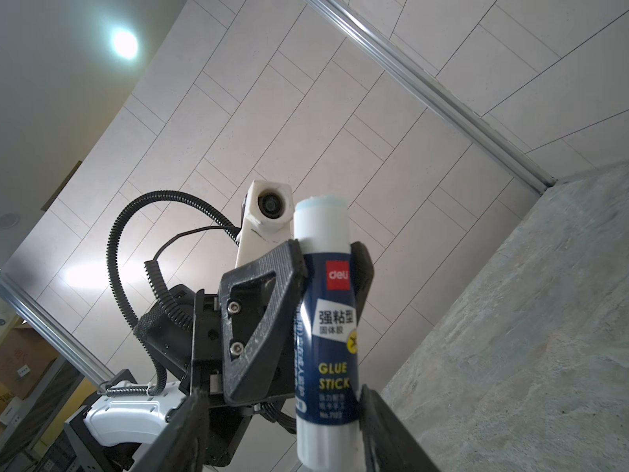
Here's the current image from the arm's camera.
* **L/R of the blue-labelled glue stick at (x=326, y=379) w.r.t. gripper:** right
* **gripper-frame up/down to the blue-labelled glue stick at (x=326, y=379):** 0.5 inches up
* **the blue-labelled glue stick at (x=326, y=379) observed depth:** 3.5 inches
